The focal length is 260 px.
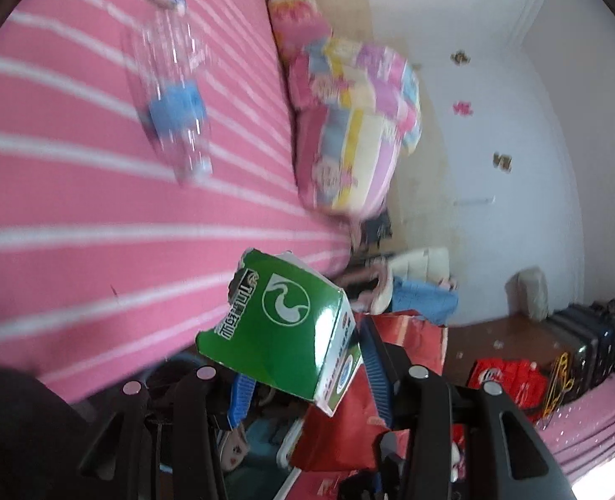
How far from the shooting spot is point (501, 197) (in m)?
1.550

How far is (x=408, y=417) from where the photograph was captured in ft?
0.211

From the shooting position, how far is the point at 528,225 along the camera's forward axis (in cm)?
148.1

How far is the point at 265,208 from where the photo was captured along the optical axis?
508 millimetres

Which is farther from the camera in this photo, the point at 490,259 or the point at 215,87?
the point at 490,259

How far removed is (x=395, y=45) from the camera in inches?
66.11

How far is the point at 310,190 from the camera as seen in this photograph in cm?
71.8

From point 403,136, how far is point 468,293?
4.698 ft

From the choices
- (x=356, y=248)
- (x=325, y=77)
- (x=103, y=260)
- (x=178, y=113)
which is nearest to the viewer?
(x=103, y=260)

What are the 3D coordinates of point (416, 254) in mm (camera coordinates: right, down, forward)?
(575, 22, 1292)

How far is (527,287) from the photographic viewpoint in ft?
4.572

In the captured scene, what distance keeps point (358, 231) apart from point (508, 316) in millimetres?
1433

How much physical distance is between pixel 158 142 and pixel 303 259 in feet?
1.613

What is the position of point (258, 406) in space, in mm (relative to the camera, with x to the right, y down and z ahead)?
(-248, 773, 1104)

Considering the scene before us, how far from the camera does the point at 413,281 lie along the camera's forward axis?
1.213m

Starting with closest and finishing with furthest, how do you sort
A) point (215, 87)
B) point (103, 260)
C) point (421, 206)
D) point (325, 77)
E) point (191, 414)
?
point (191, 414), point (103, 260), point (215, 87), point (325, 77), point (421, 206)

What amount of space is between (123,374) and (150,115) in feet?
0.942

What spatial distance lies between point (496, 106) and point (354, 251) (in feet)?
5.830

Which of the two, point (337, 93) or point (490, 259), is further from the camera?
point (490, 259)

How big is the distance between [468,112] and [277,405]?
2.438 m

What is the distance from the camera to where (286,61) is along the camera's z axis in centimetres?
71.4

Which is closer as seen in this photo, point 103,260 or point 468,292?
point 103,260

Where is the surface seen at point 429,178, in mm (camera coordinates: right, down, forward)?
(896, -537, 1720)
